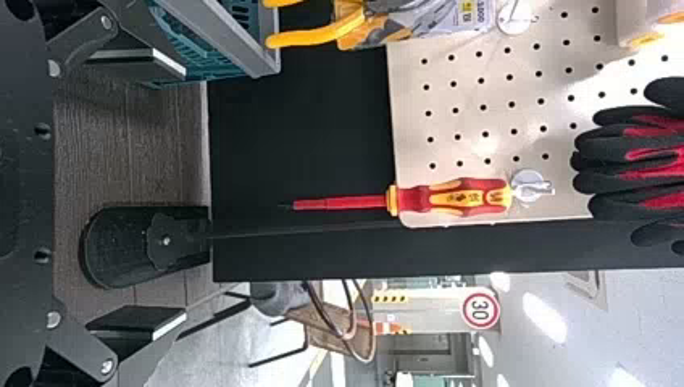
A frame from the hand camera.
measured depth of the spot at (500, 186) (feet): 1.0
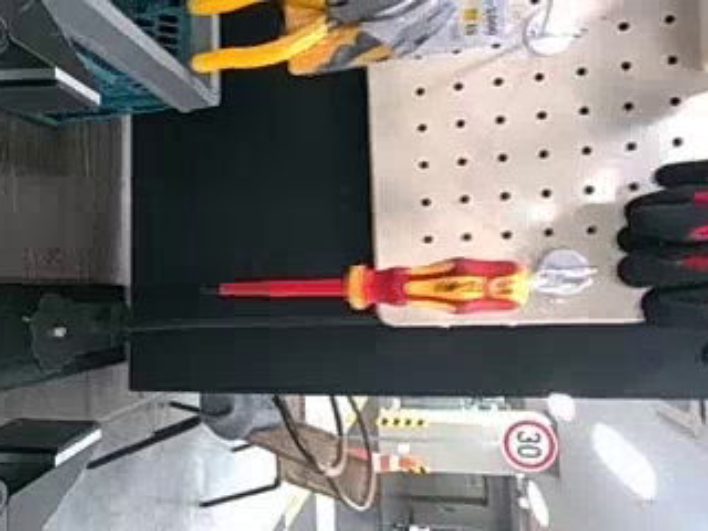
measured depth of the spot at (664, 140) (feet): 1.3
